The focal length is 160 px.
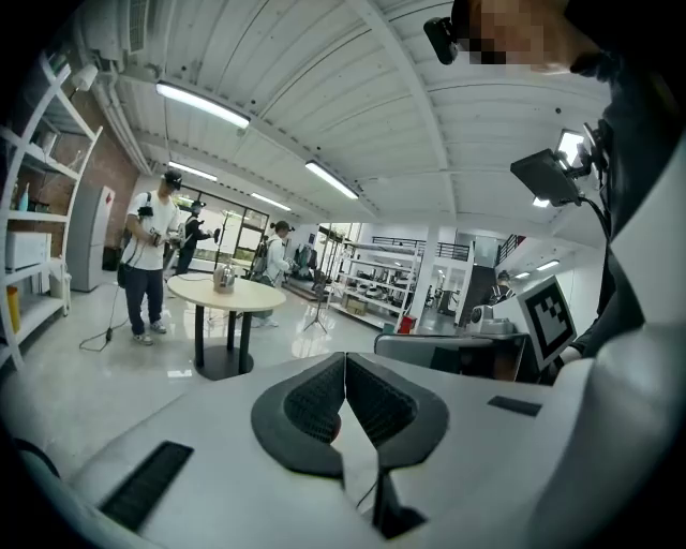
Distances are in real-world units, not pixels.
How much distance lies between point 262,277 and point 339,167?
2408 millimetres

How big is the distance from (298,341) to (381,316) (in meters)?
2.410

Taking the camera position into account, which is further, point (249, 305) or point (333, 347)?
point (333, 347)

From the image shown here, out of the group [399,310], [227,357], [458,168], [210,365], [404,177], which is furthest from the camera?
[399,310]

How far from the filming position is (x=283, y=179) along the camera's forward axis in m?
3.575

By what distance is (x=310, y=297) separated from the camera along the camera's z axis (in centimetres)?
470.5

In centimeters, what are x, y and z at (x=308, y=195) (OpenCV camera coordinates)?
(-102.0, -235.6, 435.5)

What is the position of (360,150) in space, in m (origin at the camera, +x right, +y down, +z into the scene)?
(0.267, -1.962, 2.139)

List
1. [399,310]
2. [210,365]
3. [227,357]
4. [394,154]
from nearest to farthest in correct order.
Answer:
[210,365] < [227,357] < [394,154] < [399,310]

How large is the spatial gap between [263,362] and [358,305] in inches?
102.15

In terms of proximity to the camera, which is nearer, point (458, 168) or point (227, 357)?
point (227, 357)

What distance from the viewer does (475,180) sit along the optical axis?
1937 millimetres

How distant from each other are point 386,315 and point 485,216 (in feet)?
11.048

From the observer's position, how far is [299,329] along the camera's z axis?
2.588 metres

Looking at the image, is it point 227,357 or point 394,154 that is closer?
point 227,357

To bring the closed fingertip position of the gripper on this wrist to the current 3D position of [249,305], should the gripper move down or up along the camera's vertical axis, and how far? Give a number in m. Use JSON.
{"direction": "down", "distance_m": 0.135}

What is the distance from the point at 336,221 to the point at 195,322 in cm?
502.4

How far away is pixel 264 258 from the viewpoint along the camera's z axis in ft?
6.971

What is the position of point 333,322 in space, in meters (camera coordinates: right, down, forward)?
(-0.205, 0.973, 3.400)

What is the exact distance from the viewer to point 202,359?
107.5cm

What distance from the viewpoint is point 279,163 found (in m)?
2.852

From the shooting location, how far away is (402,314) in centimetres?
316.0

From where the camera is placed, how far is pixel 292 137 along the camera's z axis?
2.042m

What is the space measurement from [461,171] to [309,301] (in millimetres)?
4464

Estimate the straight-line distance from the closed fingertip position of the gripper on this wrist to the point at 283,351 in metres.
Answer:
2.072

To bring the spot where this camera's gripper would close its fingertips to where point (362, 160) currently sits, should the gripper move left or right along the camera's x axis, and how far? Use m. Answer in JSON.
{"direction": "right", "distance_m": 0.316}

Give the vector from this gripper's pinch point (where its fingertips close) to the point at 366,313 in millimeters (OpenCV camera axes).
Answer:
(560, 873, 3891)
